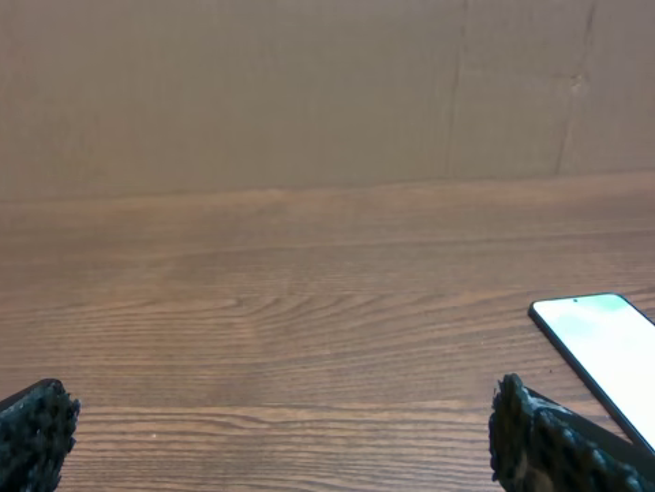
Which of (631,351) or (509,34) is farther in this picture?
(509,34)

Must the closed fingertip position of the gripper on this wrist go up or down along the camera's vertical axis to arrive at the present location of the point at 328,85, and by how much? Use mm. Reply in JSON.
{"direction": "up", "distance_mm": 234}

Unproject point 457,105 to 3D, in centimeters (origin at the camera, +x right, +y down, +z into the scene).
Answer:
(16.3, -17.6, 57.5)

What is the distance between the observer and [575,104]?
1.918 feet

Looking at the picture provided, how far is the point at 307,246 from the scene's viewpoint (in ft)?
1.584

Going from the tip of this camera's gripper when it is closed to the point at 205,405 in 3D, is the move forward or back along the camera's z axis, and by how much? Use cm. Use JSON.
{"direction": "forward", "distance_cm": 20.6}

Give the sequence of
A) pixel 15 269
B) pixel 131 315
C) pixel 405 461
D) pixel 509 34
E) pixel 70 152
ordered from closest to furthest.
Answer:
pixel 405 461 < pixel 131 315 < pixel 15 269 < pixel 509 34 < pixel 70 152

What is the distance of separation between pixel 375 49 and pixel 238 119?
19.1 cm

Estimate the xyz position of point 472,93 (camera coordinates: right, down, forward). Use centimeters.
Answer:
(17.9, -18.9, 56.8)

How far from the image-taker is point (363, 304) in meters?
0.392

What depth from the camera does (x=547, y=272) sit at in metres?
0.426

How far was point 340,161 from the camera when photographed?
604 mm

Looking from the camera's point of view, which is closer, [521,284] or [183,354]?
[183,354]

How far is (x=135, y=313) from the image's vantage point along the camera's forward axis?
0.389 metres

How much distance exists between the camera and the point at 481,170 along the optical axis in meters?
0.619

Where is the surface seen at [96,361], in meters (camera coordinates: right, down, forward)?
(-0.185, 0.093, 0.339)

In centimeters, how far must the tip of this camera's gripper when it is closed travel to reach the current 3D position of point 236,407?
22.5

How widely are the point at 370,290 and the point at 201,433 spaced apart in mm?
194

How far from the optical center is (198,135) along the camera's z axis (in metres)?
0.582

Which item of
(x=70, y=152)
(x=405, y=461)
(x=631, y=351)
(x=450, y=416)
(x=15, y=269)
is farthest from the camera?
(x=70, y=152)

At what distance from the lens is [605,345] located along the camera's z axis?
33.3cm

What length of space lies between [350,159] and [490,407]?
1.263 feet

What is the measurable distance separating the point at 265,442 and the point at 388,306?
16.2 cm

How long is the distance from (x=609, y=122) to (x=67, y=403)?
2.241ft

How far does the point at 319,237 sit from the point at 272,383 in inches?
8.47

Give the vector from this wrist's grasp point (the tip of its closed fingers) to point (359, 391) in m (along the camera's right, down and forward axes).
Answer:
(0.031, 0.067, 0.215)

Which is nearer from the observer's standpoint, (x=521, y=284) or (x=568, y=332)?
(x=568, y=332)
